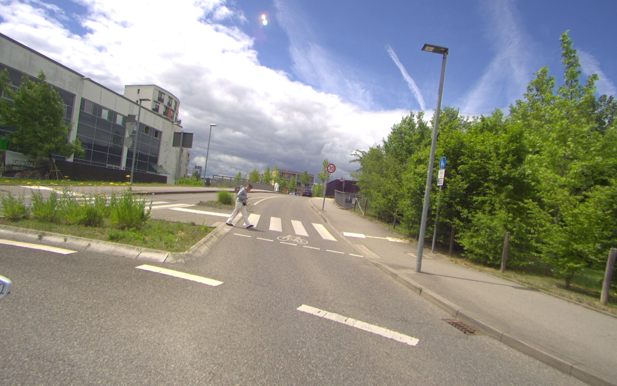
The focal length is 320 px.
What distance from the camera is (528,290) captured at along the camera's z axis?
22.2ft

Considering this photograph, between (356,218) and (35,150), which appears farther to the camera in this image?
(35,150)

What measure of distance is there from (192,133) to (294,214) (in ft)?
45.7

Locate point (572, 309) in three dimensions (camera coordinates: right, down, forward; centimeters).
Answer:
(465, 183, 561)

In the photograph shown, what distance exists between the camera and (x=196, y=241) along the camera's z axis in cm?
697

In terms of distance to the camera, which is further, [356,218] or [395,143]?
[395,143]

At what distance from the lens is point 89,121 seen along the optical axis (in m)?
33.2

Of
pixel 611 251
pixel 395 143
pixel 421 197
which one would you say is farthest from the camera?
pixel 395 143

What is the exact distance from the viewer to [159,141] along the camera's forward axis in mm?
46711

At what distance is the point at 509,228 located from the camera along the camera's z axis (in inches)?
369

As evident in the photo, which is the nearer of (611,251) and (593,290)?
(611,251)

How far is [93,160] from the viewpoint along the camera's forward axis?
34695mm

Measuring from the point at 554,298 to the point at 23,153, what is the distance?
28039mm

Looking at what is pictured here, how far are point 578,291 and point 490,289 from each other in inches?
111

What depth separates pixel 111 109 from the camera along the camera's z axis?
36.1 metres

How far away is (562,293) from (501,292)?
1620mm

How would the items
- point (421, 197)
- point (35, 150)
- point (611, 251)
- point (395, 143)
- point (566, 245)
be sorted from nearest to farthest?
1. point (611, 251)
2. point (566, 245)
3. point (421, 197)
4. point (35, 150)
5. point (395, 143)

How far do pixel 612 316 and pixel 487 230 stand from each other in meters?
4.00

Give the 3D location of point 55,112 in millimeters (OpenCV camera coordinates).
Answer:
(-16973, -5748, 21138)

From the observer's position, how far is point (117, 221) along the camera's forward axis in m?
7.57

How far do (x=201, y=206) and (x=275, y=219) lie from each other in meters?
3.94

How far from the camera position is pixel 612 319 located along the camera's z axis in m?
5.23

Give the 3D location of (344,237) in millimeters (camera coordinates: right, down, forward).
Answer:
(1326, 1330, 12262)
